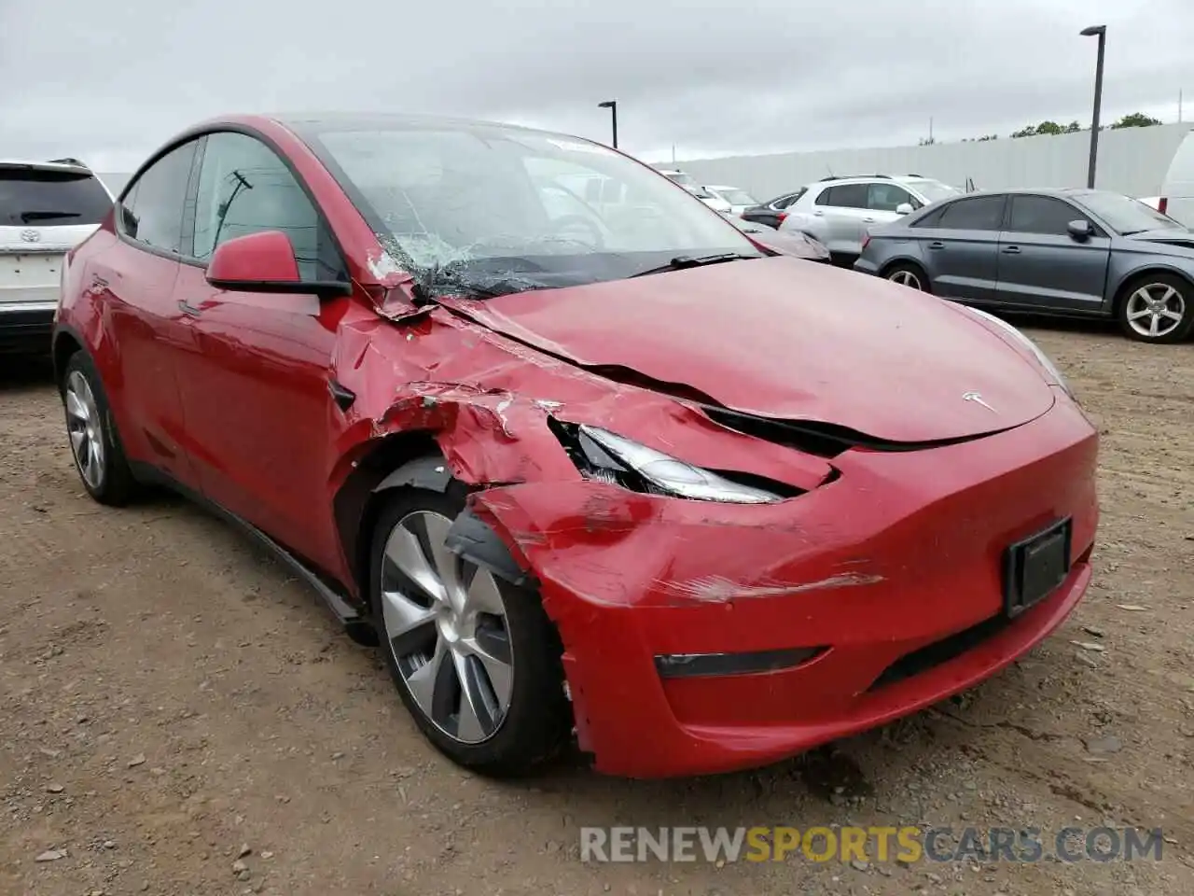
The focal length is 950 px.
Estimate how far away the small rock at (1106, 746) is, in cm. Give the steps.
Endpoints: (1087, 749), (1121, 742)
True size ≈ 8.5 cm
Size in pixels = √((1121 - 1087)² + (749 - 742)²) = 35 px
Distance from the camera = focal length × true size / size in pixels = 950 × 8.5 / 35 = 230.7 cm
